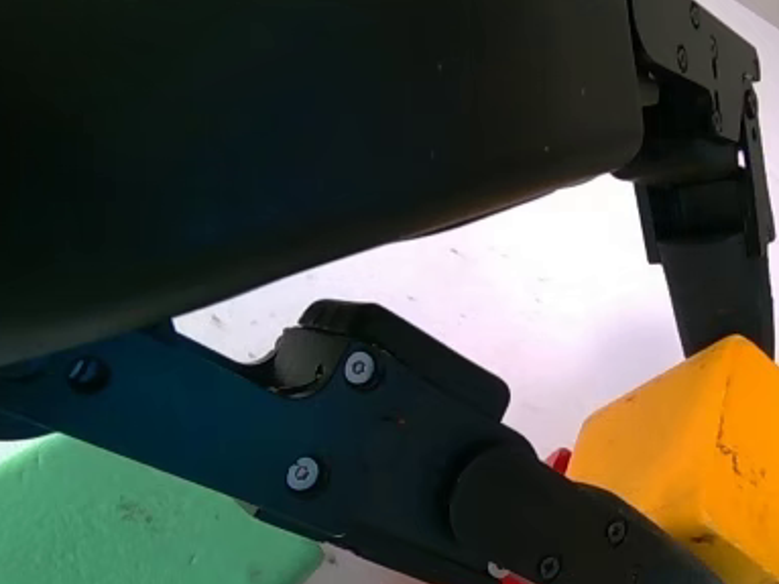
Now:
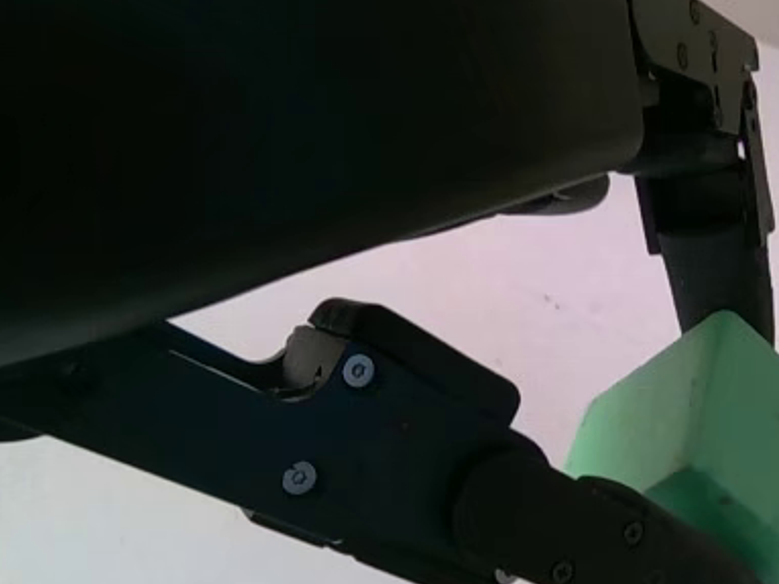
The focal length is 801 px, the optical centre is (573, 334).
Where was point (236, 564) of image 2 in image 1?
out of view
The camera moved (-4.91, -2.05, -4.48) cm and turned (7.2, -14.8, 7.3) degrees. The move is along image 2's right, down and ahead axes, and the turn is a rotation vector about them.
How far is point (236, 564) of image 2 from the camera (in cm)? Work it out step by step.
Match in image 1: out of view, so can't triangulate
Depth by eye ≈ 21.0 cm
